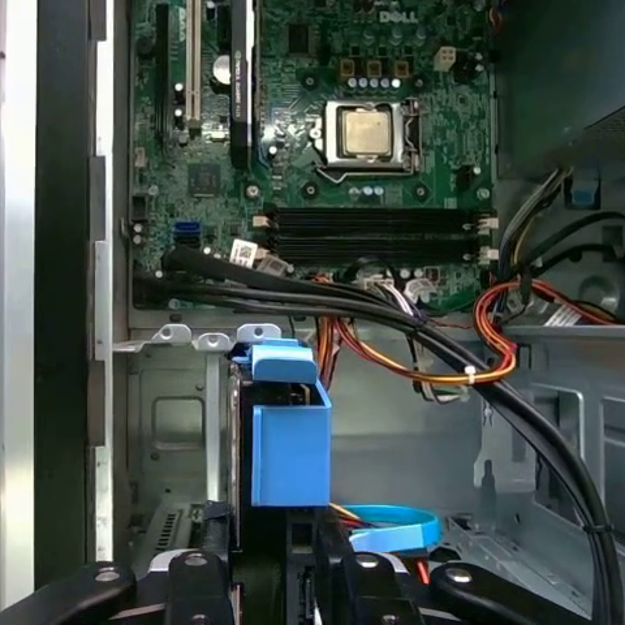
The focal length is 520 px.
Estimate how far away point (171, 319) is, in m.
0.346
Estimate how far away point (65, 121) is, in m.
0.185
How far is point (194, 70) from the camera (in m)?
0.335
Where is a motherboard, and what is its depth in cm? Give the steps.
Location: (314, 133)
Edges: (133, 151), (491, 155)
Size in pixels = sqrt((491 - 133)^2 + (155 - 151)^2) = 358 px
Actual size: about 24.3 cm
Depth = focal length * actual size / size in pixels = 520 * 24.3 / 358 = 35.3 cm
